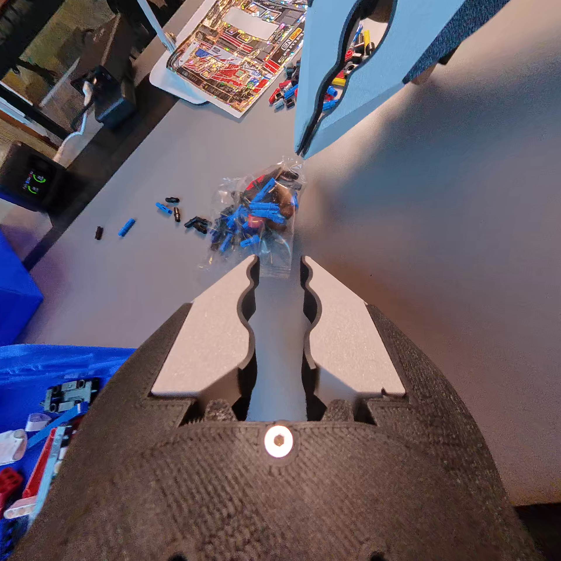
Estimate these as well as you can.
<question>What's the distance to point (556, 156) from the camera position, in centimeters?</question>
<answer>about 13.7 cm</answer>
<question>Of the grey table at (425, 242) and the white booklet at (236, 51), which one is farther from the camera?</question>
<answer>the white booklet</answer>
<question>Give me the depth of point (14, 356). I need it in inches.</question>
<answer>about 4.4 in</answer>
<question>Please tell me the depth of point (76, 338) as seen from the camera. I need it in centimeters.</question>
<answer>about 25.1 cm</answer>
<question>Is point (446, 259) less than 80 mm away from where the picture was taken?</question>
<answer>no</answer>
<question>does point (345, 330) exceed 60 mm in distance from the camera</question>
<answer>yes</answer>
